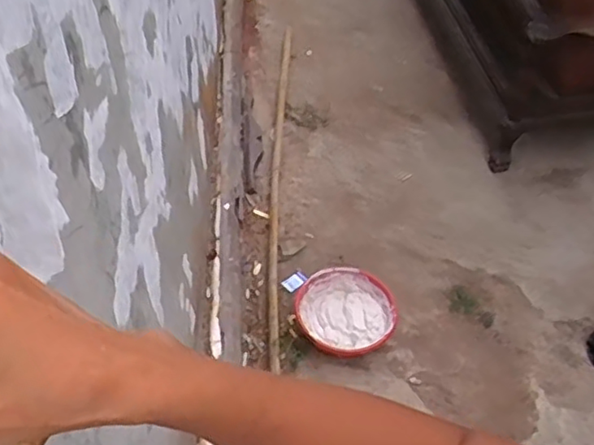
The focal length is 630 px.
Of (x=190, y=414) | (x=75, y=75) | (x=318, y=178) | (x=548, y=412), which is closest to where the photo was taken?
(x=190, y=414)

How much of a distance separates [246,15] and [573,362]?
1.868 m

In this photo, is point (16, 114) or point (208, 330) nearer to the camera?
point (16, 114)

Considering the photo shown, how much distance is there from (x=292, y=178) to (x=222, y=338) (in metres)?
0.604

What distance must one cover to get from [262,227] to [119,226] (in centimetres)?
98.2

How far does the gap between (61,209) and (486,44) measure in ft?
5.680

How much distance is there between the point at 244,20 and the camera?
2629 mm

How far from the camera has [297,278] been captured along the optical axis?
1.751 meters

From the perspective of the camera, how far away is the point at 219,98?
7.126 ft

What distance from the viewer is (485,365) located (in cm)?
157.1

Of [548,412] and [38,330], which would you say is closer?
[38,330]

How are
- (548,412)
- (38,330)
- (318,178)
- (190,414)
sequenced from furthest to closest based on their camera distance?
(318,178) → (548,412) → (190,414) → (38,330)

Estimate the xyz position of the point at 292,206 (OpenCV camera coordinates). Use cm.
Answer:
(-1.4, -4.8, 191.6)

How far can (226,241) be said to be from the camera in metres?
1.793

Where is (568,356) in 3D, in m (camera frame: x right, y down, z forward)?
(0.712, 0.353, 1.615)

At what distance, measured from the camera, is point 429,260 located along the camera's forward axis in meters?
1.823

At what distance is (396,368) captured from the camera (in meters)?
1.583

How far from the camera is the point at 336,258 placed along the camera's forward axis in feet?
5.842

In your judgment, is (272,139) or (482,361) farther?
(272,139)

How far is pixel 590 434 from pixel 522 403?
0.168 m

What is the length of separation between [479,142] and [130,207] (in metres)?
1.449

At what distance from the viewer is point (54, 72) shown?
2.274 feet

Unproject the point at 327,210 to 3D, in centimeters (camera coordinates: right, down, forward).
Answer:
(9.1, -3.5, 188.3)
